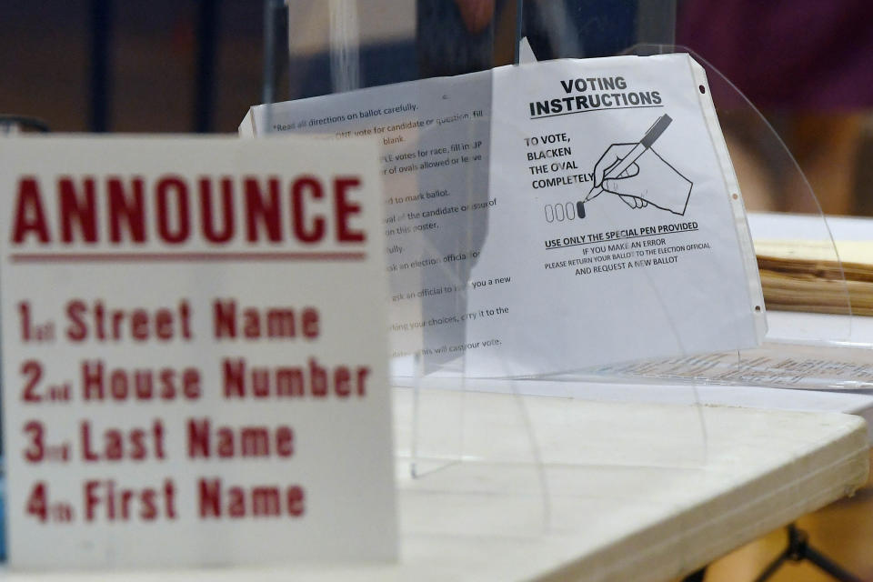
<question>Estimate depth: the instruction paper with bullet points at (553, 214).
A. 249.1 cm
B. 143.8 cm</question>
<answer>B</answer>
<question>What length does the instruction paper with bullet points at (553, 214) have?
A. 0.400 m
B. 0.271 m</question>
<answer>A</answer>
